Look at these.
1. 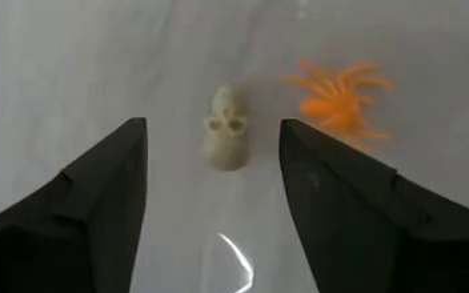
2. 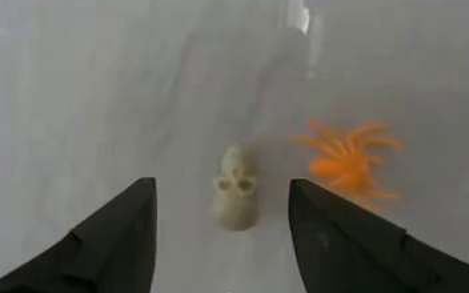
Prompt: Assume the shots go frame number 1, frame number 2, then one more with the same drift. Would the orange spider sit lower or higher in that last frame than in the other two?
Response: lower

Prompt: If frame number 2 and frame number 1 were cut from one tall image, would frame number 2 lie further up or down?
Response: up

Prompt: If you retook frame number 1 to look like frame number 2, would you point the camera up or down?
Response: up

